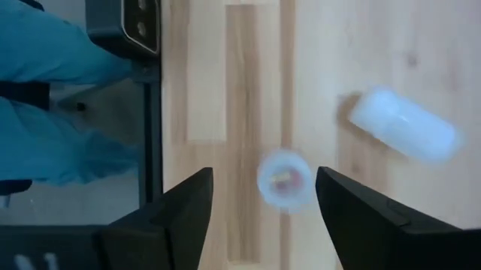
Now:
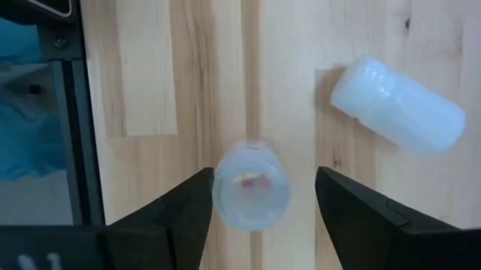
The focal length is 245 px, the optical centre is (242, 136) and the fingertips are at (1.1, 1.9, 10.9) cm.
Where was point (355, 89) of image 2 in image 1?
[370, 111]
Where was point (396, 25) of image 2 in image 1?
[401, 62]
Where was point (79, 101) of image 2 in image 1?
[153, 113]
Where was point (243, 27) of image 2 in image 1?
[281, 62]
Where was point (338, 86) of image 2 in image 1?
[355, 108]
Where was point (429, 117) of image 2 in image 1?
[428, 133]
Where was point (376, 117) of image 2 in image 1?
[387, 132]
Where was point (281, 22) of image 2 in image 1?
[311, 59]
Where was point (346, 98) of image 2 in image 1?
[362, 117]
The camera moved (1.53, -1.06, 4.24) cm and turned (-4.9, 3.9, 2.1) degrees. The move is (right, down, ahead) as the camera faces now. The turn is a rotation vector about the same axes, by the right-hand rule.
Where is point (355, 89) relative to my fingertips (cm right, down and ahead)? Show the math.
Match in image 1: (370, 111)
Lens distortion: small
Corrected for the turn = (370, 111) rotated by (4.9, -3.9, -2.1) degrees = (350, 86)
Parallax in x = 350 − 355 = -5 px, too small to triangulate
Depth ≈ 12.5 cm
Right of the camera = (x − centre x) × depth ÷ focal length = (355 − 242) × 12.5 ÷ 245 = 5.8 cm
Down from the camera = (y − centre y) × depth ÷ focal length = (89 − 136) × 12.5 ÷ 245 = -2.4 cm
From the fingertips = (right, down, depth) − fingertips = (5.8, -2.4, 12.5) − (1.1, 1.9, 10.9) = (4.7, -4.3, 1.6) cm
Is that point where the fingertips would close? no
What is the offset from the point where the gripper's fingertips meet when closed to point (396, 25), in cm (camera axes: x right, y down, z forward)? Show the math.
Match in image 1: (401, 62)
Lens distortion: small, but the point shifts too little to triangulate reliably
Depth ≈ 14.4 cm
Right of the camera ≈ 9.2 cm
Down from the camera ≈ -6.7 cm
From the fingertips = (right, down, depth) − fingertips = (9.2, -6.7, 14.4) − (1.1, 1.9, 10.9) = (8.1, -8.6, 3.5) cm
Is that point where the fingertips would close? no
